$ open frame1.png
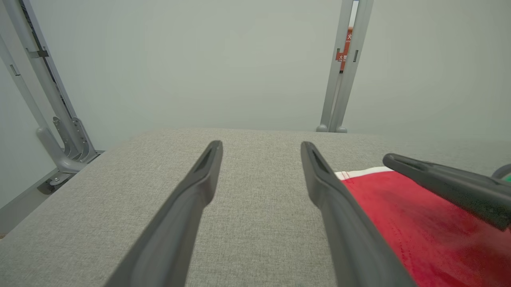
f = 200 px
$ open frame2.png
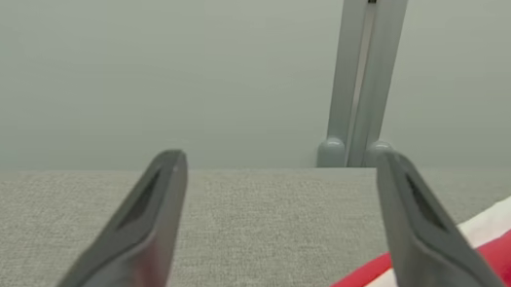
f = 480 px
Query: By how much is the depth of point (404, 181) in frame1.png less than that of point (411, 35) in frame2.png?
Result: 40.6 cm
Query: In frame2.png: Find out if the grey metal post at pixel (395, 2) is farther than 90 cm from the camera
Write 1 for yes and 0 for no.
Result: 0
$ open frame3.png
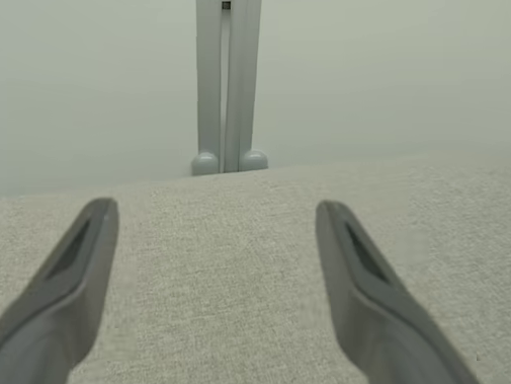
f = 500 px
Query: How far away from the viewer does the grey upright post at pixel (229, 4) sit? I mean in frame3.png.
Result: 60.1 cm
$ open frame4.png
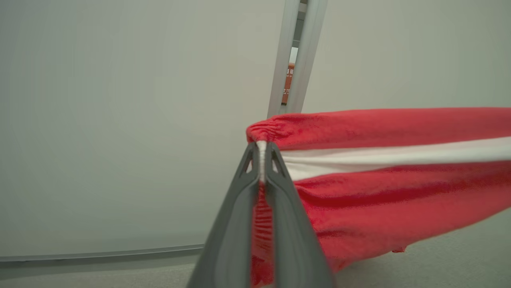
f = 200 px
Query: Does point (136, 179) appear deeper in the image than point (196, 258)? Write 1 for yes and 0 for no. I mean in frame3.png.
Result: 1
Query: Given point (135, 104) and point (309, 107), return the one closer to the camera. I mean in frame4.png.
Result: point (135, 104)
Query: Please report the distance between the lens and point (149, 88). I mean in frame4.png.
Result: 38.9 cm
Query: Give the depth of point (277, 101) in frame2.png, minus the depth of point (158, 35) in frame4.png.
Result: 28.8 cm
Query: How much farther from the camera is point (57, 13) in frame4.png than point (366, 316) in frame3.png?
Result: 22.9 cm
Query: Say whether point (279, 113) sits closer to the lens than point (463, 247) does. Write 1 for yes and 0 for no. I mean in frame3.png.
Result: 0
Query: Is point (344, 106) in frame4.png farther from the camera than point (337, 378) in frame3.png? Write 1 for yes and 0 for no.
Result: 1
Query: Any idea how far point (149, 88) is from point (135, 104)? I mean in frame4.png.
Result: 4.6 cm
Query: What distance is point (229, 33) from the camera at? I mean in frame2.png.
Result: 59.4 cm
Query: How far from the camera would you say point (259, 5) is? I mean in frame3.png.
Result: 60.6 cm
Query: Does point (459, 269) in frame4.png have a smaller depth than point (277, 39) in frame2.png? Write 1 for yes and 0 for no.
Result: 1
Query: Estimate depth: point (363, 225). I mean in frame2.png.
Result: 29.9 cm
